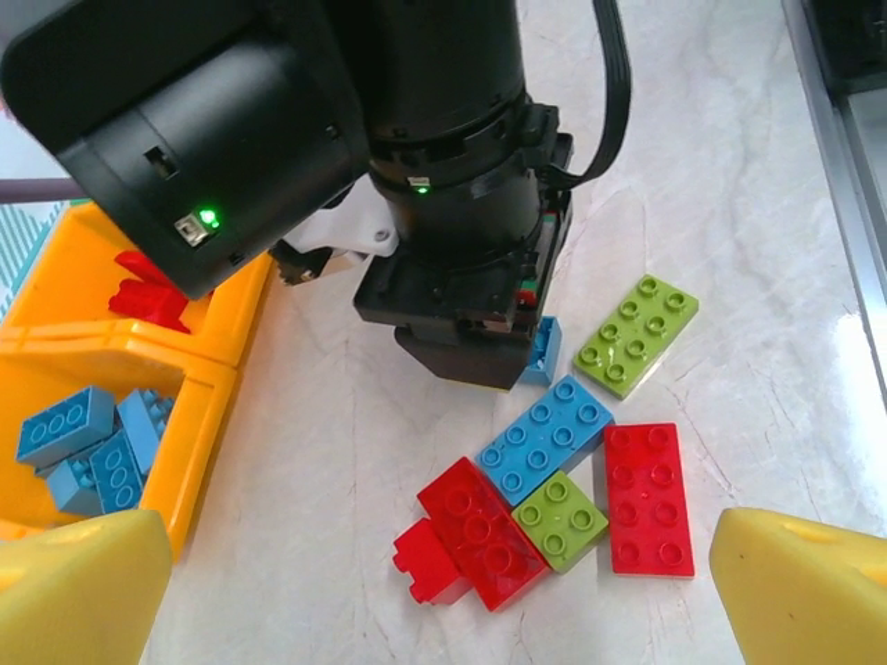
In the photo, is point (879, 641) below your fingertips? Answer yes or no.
Yes.
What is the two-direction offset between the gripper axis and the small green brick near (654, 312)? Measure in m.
It's 0.112 metres right and 0.040 metres down.
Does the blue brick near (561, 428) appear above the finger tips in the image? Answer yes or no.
Yes.
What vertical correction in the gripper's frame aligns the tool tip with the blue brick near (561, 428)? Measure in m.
Shift 0.081 metres down.
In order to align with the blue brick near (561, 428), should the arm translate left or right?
Confirmed: right.
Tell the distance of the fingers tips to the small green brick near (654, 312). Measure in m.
Approximately 0.222 metres.
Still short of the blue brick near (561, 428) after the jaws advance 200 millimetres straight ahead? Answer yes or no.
No
